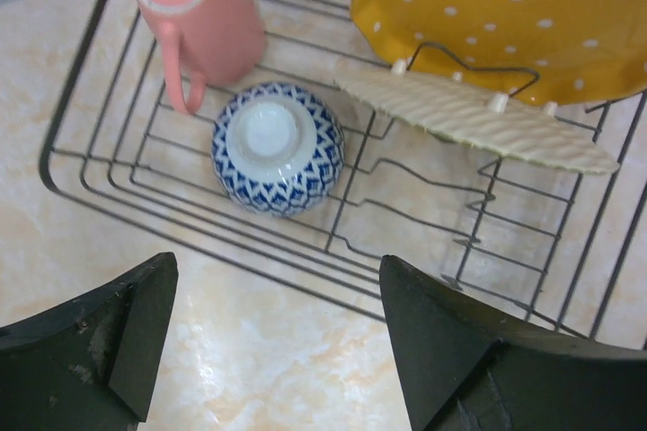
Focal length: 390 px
Would the test x < width / 2 evaluate to true for the mug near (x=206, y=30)? Yes
If this photo were printed on thin paper, held up to a light and viewed from the back, on which side would the mug be: right or left? Right
